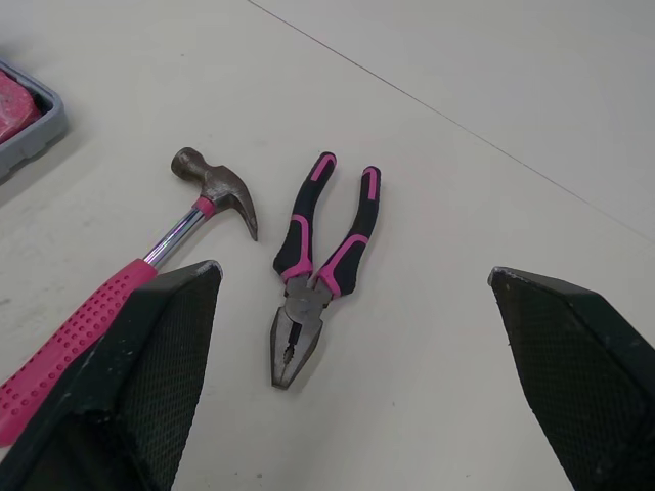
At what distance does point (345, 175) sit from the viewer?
0.886 feet

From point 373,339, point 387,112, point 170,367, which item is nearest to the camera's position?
point 170,367

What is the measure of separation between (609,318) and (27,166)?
0.958 ft

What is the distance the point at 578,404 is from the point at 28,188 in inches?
11.04

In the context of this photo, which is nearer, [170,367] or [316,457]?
[170,367]

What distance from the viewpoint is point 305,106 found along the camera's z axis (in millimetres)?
297

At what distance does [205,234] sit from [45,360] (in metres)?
0.098

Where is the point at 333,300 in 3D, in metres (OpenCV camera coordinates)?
(0.003, 0.030, 0.227)

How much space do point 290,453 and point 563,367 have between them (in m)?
0.152

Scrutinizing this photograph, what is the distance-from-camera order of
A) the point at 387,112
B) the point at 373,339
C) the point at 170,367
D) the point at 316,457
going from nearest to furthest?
the point at 170,367
the point at 316,457
the point at 373,339
the point at 387,112

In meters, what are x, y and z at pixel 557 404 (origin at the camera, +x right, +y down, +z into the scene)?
(0.043, 0.029, 0.074)

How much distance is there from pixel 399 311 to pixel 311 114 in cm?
15.9

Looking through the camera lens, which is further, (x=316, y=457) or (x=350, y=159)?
(x=350, y=159)

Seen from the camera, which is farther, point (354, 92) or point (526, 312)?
point (354, 92)

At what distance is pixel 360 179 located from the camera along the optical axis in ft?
0.888

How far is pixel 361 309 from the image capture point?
0.746ft

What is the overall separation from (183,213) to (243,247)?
0.042m

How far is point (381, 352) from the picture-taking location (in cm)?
21.7

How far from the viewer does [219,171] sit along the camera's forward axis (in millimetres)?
241

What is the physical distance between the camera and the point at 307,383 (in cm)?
20.5

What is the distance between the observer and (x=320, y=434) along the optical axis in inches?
7.66

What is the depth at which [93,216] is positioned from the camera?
0.756 ft

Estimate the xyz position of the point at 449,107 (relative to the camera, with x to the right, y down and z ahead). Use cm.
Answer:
(10.0, -11.4, 32.5)
